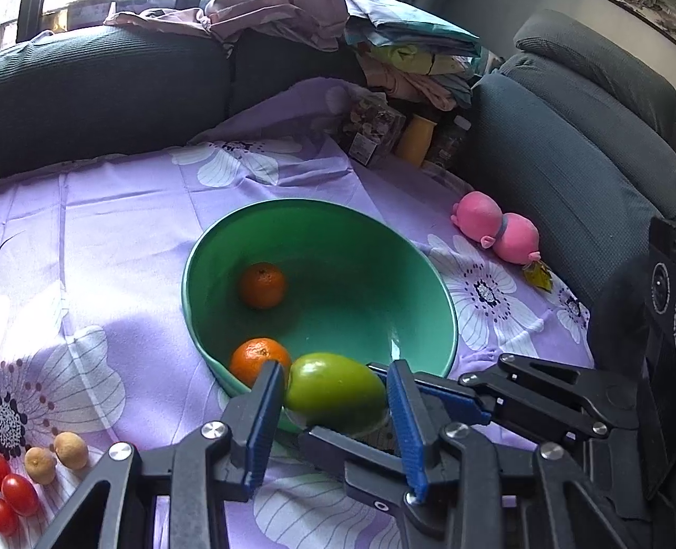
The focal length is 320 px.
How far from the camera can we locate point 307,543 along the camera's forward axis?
0.136 meters

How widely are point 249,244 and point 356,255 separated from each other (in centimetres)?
10.3

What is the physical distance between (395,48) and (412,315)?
517 mm

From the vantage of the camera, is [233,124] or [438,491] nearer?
[438,491]

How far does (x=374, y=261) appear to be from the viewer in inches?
12.13

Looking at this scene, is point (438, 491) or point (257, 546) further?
point (257, 546)

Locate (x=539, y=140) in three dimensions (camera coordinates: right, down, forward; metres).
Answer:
(0.467, -0.318, 0.598)

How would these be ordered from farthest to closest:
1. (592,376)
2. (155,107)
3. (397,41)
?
(397,41) → (155,107) → (592,376)

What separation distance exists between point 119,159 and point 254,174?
220 mm

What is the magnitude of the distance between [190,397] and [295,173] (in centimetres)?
34.4

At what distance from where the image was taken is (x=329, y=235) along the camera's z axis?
1.005ft

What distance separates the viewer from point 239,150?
0.451 meters

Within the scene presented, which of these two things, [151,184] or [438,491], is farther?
[151,184]

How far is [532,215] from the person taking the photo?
598mm

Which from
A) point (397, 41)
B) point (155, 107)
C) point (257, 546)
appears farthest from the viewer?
point (397, 41)

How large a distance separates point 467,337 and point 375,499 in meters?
0.305

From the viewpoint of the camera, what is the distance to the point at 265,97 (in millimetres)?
500

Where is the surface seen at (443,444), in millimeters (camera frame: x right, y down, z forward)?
(27, 44, 72)

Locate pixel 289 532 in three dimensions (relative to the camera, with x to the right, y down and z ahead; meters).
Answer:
(-0.028, 0.149, 0.141)

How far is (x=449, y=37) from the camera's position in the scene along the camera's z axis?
19.53 inches

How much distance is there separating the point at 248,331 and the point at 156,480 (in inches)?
8.06

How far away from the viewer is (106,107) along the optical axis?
0.349 m

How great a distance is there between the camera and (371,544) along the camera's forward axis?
0.504 feet
